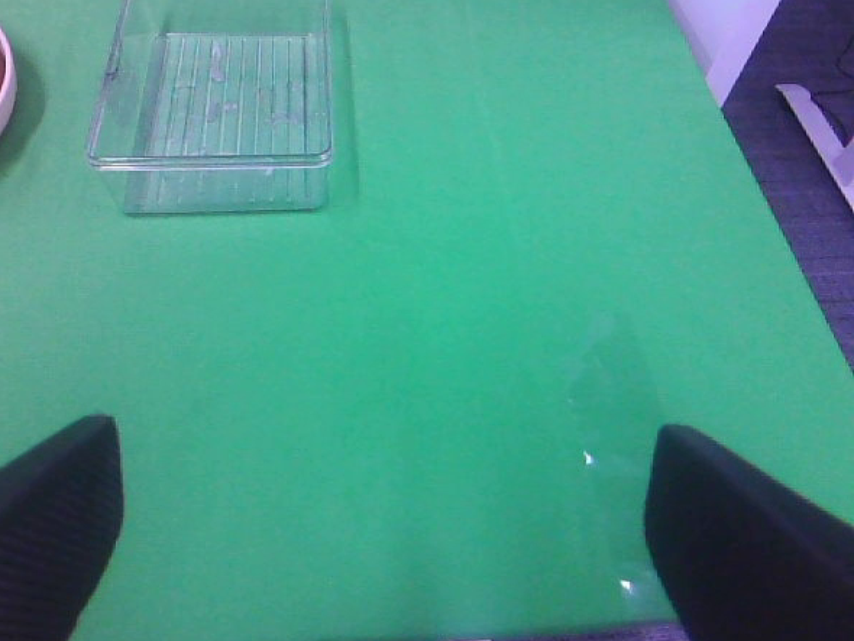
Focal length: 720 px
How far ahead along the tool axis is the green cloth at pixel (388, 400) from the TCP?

21.9 centimeters

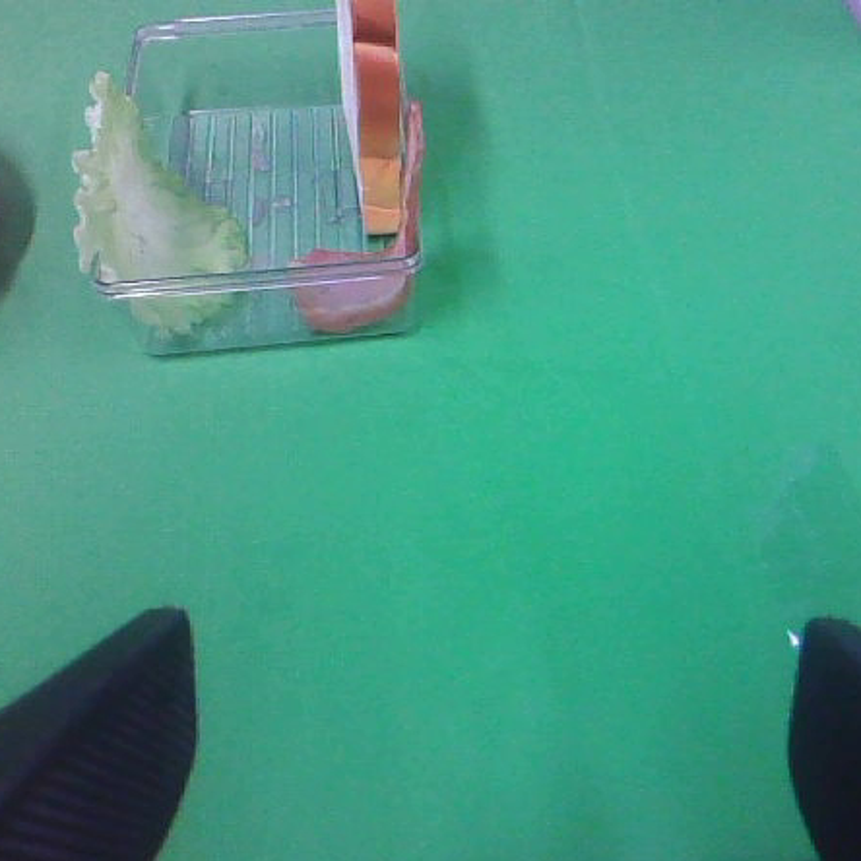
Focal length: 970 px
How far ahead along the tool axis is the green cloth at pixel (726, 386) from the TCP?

29.4 centimeters

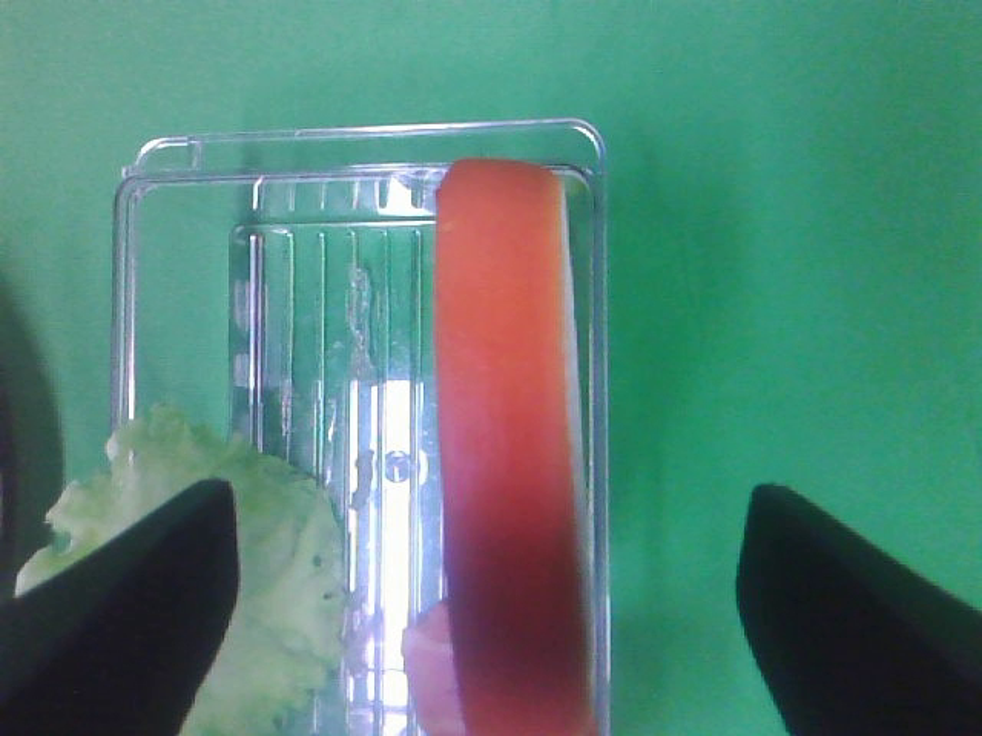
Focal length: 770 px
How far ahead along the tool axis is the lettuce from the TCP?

9.1 centimeters

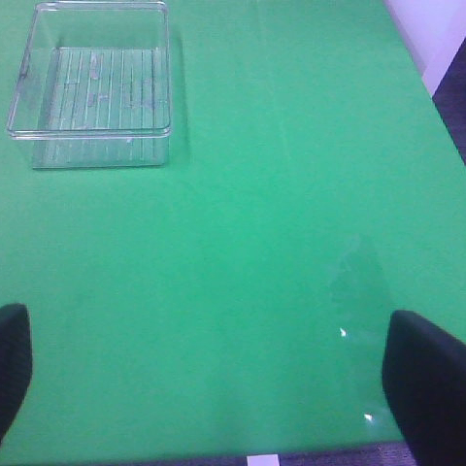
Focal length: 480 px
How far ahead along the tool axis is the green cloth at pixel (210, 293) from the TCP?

21.9 centimeters

